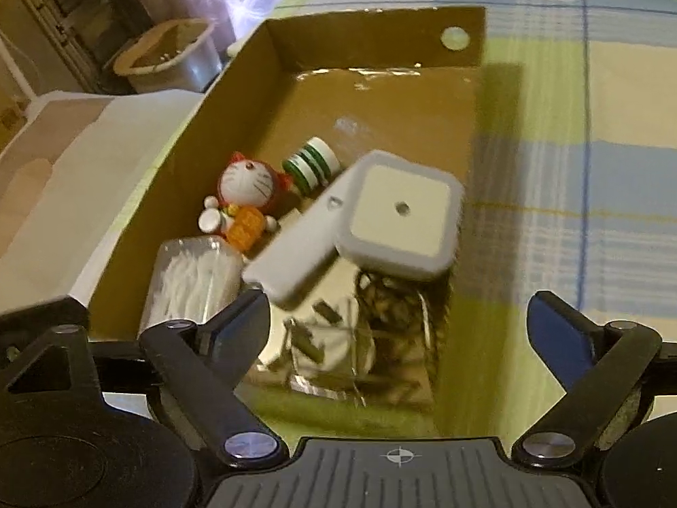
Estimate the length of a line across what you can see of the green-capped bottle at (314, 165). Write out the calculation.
Actual size ≈ 3.8 cm
Opposite edges: (292, 184), (332, 151)
Size in the image = √((332 - 292)² + (184 - 151)²) = 52 px
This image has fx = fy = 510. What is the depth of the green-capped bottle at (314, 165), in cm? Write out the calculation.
Distance from the camera = focal length × actual size / size in the image = 510 × 3.8 / 52 = 37.3 cm
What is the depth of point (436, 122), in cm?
41.0
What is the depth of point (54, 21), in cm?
158.5
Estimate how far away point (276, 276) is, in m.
0.306
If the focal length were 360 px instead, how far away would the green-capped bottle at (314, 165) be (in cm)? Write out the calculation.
Distance from the camera = focal length × actual size / size in the image = 360 × 3.8 / 52 = 26.3 cm
